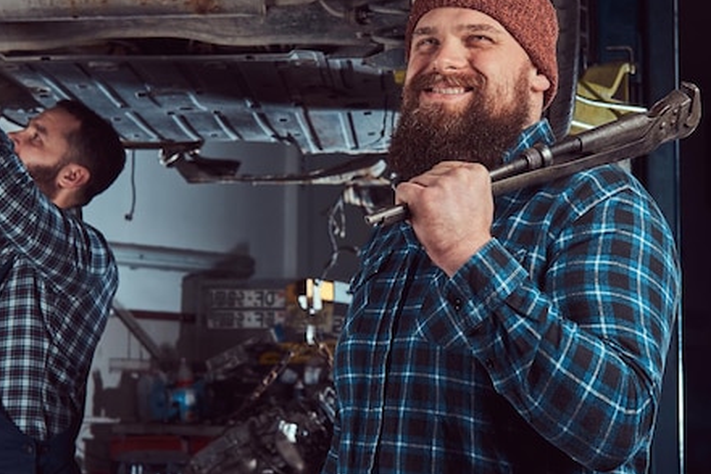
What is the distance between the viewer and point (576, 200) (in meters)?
1.31

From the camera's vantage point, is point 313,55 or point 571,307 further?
point 313,55

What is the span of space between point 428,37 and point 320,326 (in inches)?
222

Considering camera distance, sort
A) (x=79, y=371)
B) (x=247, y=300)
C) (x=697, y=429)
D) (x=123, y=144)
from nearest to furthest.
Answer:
(x=79, y=371) < (x=123, y=144) < (x=697, y=429) < (x=247, y=300)

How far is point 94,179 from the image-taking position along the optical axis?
9.38ft

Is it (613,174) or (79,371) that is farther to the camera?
(79,371)

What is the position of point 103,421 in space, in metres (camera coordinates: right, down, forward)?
(-1.72, 1.26, 7.81)

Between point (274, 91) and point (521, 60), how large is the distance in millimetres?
1569

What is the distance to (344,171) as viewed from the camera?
384 centimetres

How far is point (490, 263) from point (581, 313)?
0.13 metres

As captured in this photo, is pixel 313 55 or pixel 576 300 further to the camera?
pixel 313 55

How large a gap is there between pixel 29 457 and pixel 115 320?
18.6 ft

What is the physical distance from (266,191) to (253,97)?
6830 mm

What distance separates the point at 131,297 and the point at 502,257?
24.6 feet

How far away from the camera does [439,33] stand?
4.96 feet

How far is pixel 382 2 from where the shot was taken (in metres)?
2.38

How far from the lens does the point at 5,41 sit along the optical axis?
2.55 meters

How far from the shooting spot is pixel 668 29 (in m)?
2.42

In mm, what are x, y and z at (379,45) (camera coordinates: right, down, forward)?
(54, -429, 2588)

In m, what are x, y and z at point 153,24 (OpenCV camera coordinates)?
(-0.44, -0.46, 2.49)

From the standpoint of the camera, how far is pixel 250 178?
3916 millimetres

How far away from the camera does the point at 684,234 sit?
5.94 m

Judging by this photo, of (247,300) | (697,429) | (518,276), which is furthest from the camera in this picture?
(247,300)
